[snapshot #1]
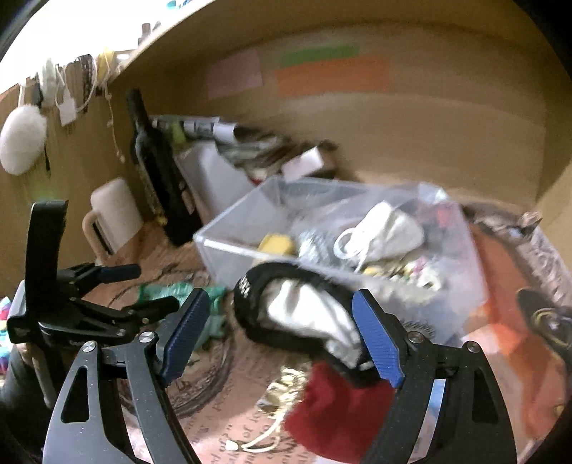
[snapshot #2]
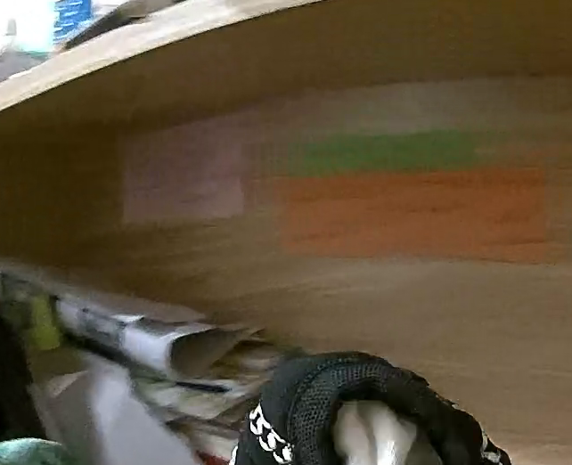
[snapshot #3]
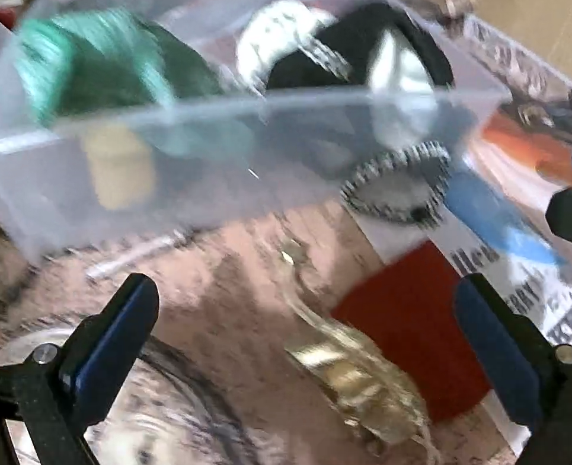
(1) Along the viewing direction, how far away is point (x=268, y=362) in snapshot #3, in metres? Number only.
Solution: 0.142
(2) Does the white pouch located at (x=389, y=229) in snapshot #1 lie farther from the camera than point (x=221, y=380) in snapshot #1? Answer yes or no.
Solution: Yes
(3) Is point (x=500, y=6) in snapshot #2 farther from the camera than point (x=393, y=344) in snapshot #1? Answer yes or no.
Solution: Yes
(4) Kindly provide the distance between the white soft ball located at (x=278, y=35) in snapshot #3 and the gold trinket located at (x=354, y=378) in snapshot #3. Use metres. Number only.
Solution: 0.192
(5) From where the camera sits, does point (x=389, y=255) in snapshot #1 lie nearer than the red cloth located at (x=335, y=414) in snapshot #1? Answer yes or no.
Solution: No
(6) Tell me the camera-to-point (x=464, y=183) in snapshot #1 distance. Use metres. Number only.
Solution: 0.277
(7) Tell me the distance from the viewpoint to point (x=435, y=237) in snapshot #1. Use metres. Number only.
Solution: 0.259
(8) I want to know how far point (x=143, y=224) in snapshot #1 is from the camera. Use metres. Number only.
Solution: 0.371
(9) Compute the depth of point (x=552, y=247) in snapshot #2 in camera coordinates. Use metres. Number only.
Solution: 0.346
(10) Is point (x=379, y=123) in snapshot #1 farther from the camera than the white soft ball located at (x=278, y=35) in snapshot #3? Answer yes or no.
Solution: Yes
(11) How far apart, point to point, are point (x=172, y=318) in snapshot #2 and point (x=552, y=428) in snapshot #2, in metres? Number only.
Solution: 0.301
